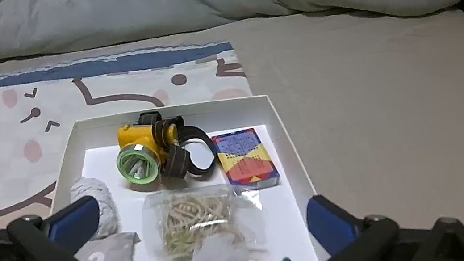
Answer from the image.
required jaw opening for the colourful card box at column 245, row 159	6.0 cm
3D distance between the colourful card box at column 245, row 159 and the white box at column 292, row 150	6.0 cm
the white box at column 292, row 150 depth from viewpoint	36.6 cm
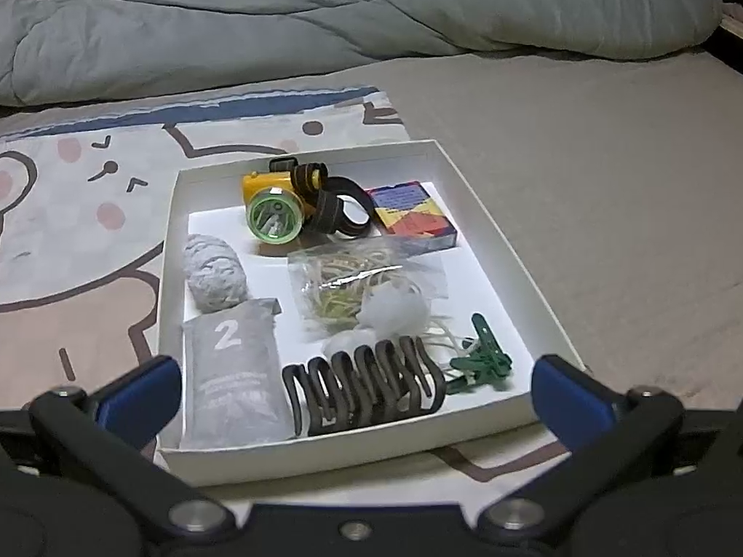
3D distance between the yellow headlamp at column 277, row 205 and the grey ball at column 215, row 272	8.6 cm
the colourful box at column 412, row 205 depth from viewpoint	51.9 cm
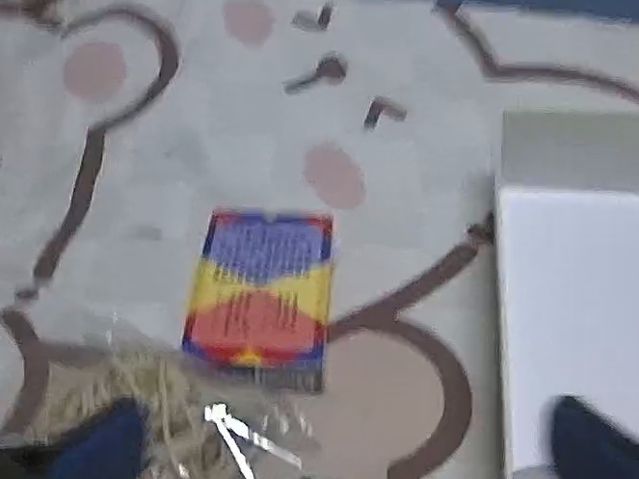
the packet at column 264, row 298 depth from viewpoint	30.5 cm
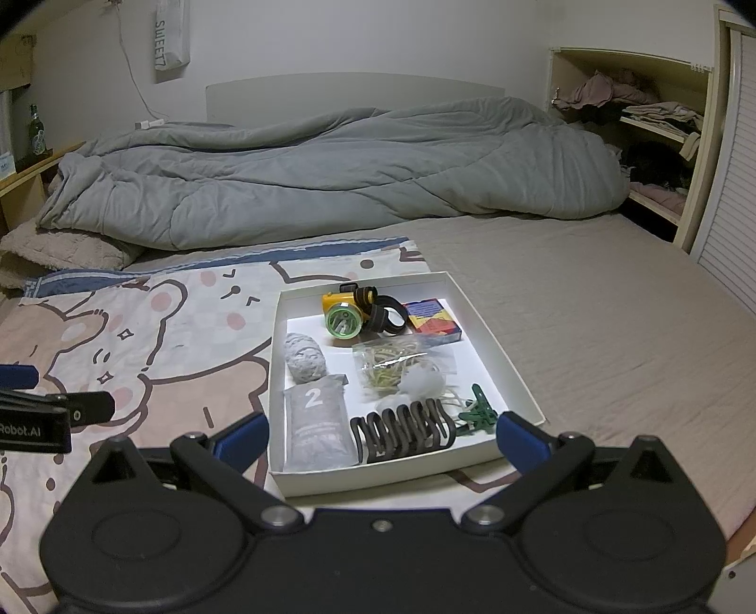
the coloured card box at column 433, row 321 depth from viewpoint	50.1 cm
